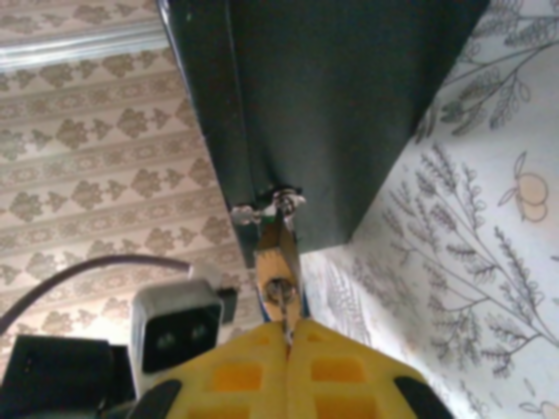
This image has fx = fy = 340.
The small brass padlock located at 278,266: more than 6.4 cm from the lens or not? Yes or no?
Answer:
Yes.
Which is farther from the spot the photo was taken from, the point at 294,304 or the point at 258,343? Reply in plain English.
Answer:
The point at 294,304 is further away.
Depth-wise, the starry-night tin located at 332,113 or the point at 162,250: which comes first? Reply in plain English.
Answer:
It looks like the starry-night tin located at 332,113 is nearer.
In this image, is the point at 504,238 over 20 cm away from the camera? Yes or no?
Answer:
No.
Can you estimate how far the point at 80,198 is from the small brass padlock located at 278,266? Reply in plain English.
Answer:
Best guess: 82.9 cm.
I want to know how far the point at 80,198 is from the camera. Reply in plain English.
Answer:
Looks like 78.5 cm.
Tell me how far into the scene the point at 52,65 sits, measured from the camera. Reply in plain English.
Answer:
Its depth is about 75.8 cm.
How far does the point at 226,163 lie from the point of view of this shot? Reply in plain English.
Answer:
The point at 226,163 sits about 12.6 cm away.
